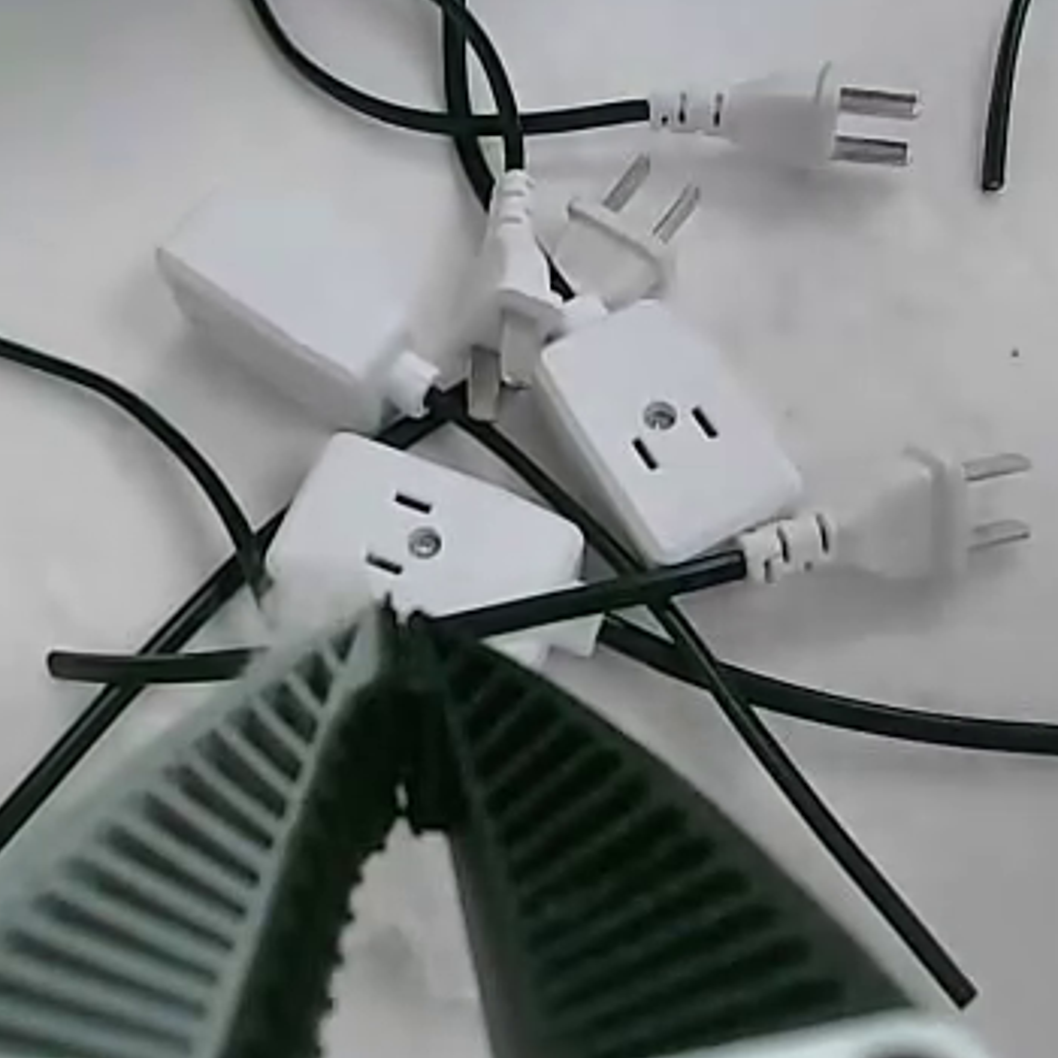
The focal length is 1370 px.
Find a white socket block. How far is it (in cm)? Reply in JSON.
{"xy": [648, 406], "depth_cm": 21.9}
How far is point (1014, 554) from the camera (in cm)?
22.1
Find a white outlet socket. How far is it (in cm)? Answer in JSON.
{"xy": [394, 527], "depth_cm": 21.6}
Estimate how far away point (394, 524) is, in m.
0.22
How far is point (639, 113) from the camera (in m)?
0.25
